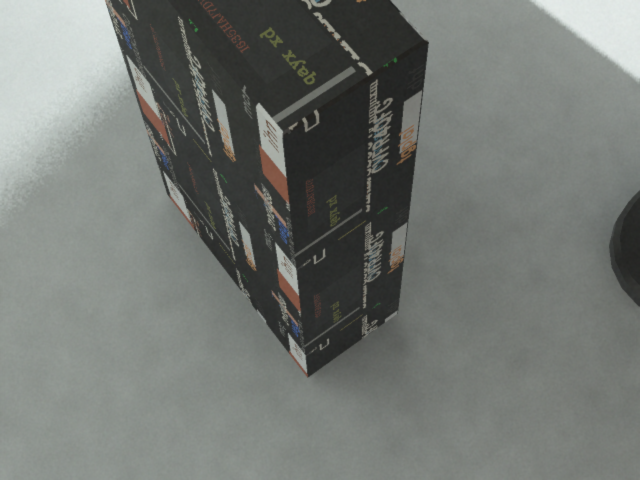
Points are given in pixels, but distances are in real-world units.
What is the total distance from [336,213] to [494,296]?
12.8cm

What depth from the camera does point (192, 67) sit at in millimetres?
272

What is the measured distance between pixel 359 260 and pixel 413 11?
15.4cm

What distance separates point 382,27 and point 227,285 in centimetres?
17.6

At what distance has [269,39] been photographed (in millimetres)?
249

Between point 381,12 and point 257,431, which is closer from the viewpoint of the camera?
point 381,12

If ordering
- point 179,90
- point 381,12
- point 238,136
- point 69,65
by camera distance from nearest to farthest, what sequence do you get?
point 381,12 → point 238,136 → point 179,90 → point 69,65

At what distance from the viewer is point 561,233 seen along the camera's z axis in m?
0.413

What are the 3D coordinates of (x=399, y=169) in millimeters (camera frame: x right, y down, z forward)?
(20, -18, 296)

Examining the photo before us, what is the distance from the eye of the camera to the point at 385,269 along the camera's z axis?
1.162ft

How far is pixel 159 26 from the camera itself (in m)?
0.276

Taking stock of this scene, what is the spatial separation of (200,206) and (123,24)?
8.1cm

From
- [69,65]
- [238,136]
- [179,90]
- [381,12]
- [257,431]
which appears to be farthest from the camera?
[69,65]

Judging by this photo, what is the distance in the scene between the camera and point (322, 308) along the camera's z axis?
34.5 cm

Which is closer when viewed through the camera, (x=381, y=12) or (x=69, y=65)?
(x=381, y=12)

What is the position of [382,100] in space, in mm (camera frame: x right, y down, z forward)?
(14, -30, 257)

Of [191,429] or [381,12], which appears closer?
[381,12]

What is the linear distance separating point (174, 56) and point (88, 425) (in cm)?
15.6

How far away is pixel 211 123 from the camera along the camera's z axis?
28.9cm

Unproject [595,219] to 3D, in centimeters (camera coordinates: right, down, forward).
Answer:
(9.7, -0.7, 41.5)

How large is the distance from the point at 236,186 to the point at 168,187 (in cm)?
10.6

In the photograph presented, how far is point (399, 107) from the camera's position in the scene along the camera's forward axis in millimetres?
266

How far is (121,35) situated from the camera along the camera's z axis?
12.66 inches
